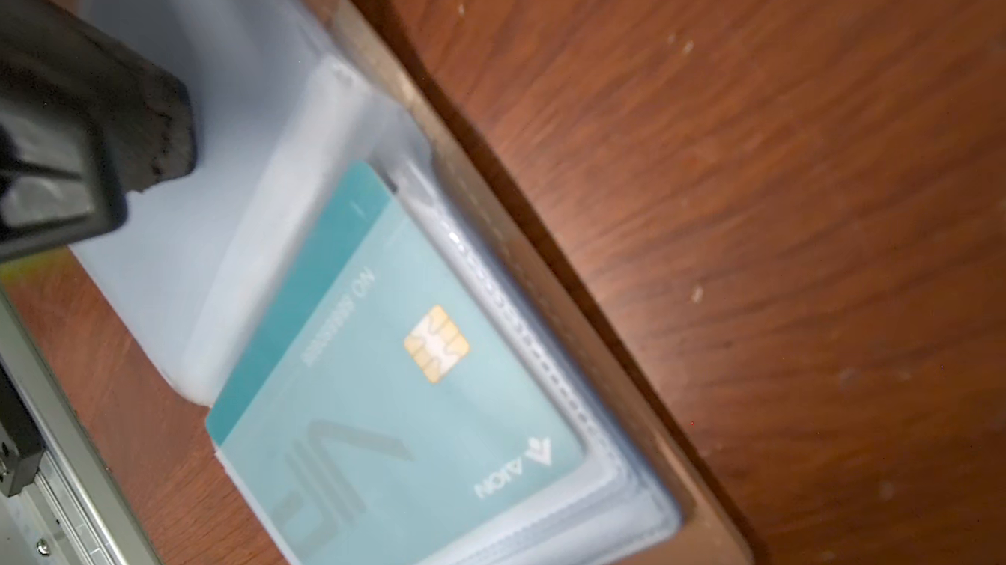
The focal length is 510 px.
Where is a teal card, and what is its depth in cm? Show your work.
Position in the image: (384, 424)
Endpoints: (282, 288), (464, 535)
Span in pixels = √((464 − 282)² + (535 − 288)²) = 307 px
True span ≈ 5.4 cm
Distance from the camera = focal length × true span / span in pixels = 510 × 5.4 / 307 = 9.0 cm
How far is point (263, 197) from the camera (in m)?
0.086
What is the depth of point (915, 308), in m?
0.057
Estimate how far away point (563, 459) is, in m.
0.075
